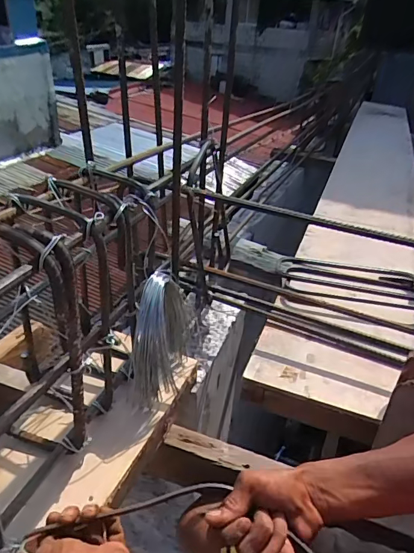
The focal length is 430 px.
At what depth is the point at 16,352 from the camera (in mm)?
814

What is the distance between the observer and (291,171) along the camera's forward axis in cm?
180.6

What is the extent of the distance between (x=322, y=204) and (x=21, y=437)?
3.481 ft

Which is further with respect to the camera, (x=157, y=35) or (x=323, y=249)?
(x=323, y=249)

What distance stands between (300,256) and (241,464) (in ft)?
1.90

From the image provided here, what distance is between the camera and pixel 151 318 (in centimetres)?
59.4

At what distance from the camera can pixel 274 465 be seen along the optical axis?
0.61 meters

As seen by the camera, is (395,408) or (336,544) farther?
(395,408)

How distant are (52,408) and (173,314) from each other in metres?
0.22

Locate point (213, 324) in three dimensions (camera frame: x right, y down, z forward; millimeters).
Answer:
(14, 104, 925)

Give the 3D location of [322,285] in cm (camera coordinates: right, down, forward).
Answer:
(23.8, 1.8, 88.9)

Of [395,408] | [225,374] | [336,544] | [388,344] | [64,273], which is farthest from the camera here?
[225,374]

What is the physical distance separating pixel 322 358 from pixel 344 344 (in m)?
0.06

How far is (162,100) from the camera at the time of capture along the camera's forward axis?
2.406 feet

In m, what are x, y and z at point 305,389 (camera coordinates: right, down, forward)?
(0.155, 0.177, 0.676)

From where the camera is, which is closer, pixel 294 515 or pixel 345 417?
pixel 294 515

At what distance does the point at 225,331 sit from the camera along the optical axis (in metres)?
0.92

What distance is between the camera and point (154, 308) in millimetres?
591

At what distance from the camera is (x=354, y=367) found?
72.9 centimetres

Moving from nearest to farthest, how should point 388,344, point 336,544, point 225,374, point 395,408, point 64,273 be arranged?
point 64,273, point 336,544, point 395,408, point 388,344, point 225,374

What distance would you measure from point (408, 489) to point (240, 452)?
26.9 cm

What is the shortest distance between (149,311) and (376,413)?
0.37 m

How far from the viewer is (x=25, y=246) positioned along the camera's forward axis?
39.1 cm
